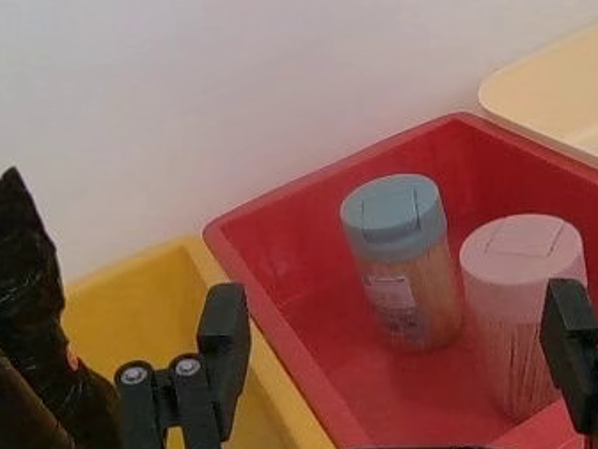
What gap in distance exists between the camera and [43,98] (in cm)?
39.2

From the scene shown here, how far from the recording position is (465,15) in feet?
1.576

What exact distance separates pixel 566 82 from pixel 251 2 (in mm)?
242

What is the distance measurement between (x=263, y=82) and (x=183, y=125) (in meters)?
0.055

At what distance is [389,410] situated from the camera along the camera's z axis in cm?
34.7

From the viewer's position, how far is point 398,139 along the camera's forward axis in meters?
0.464

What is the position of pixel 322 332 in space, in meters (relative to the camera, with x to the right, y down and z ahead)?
(0.014, 0.064, 0.414)

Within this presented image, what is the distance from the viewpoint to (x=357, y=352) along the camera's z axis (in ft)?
1.284

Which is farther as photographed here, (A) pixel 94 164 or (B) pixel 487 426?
(A) pixel 94 164

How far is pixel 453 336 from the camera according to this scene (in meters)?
0.376

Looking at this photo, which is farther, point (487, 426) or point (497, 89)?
point (497, 89)

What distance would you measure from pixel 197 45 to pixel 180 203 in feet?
0.319

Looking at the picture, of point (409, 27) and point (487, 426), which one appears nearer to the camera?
point (487, 426)

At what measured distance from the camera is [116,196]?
43.2cm

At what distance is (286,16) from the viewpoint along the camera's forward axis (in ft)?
1.398

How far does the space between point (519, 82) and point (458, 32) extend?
2.23 inches

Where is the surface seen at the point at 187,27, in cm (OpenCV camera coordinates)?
(-6.2, -11.1, 40.4)

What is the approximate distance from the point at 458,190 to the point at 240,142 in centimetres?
15.1

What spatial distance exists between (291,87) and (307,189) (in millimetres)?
64

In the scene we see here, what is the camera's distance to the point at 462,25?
481mm

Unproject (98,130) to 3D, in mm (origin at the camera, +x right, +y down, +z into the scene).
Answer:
(-111, -53, 410)
